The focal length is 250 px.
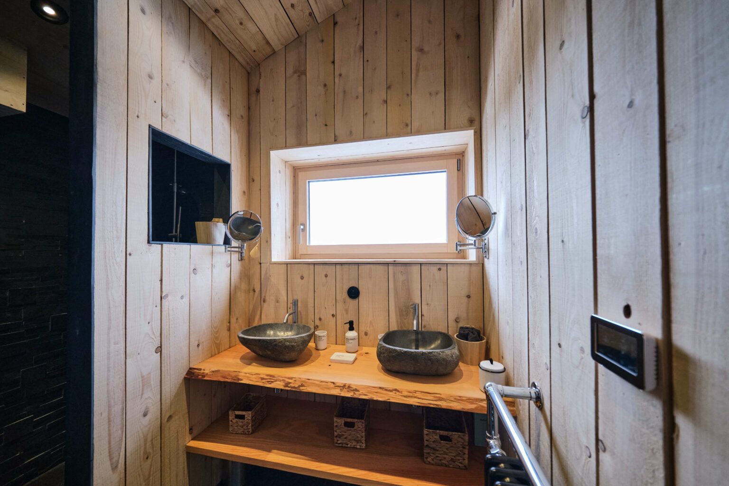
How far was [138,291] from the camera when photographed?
99 centimetres

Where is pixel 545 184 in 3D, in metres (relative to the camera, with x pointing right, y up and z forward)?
(0.46, 0.15, 0.64)

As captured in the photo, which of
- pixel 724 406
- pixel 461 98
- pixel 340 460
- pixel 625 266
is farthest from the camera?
pixel 461 98

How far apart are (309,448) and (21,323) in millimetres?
1706

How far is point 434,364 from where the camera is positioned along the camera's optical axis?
3.35 ft

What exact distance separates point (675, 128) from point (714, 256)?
0.16 m

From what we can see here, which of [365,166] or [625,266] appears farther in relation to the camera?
[365,166]

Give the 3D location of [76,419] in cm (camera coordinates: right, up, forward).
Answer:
(-97, -59, 84)

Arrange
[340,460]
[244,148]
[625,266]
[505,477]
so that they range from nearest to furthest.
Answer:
[625,266]
[505,477]
[340,460]
[244,148]

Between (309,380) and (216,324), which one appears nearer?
(309,380)

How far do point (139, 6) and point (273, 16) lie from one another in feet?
2.09

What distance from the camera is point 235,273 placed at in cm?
153

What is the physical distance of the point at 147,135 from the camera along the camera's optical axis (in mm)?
1053

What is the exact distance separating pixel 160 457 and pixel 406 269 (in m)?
1.40

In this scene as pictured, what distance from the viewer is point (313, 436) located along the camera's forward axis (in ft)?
3.98

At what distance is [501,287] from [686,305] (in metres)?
0.77

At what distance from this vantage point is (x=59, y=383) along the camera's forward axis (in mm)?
1525

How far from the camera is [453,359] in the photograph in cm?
103

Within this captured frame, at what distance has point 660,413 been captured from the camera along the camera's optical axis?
32cm

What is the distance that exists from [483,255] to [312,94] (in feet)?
4.55

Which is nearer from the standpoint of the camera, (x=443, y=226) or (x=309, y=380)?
(x=309, y=380)

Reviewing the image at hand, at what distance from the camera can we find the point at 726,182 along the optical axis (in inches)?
10.0

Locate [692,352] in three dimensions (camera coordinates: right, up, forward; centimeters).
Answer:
(37, -12, 29)
